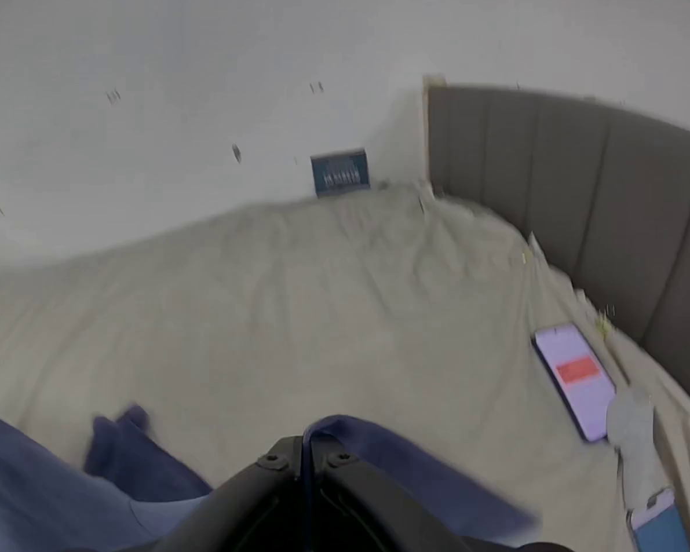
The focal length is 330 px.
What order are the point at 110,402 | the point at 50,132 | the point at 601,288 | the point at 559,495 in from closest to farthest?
the point at 559,495 < the point at 110,402 < the point at 601,288 < the point at 50,132

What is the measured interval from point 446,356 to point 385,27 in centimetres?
95.9

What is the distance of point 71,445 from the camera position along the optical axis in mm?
295

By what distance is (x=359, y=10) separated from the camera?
783mm

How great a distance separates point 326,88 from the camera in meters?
0.89

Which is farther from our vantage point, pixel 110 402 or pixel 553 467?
pixel 110 402

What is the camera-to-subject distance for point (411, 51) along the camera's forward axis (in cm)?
87.9

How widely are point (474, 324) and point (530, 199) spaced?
0.28m

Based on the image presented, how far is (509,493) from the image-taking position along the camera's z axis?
9.73 inches

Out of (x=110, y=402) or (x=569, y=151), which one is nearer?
(x=110, y=402)

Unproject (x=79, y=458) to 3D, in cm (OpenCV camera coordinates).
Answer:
(-33.5, 23.2, 28.2)

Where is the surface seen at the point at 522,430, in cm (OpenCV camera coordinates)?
(19.6, 16.1, 29.9)

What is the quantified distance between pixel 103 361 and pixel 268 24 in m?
0.95

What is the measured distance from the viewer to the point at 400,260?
1.950ft

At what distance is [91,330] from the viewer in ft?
1.66

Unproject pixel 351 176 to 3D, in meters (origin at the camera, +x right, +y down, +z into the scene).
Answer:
(0.026, -0.325, 1.047)

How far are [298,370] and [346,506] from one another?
1.145 feet

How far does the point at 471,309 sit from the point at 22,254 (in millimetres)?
1487

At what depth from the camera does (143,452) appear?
0.29 m

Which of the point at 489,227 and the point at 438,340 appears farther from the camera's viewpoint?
the point at 489,227

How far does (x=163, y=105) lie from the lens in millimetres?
798

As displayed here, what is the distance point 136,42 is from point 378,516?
1138mm

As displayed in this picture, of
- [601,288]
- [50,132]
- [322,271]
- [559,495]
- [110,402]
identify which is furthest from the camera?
[50,132]
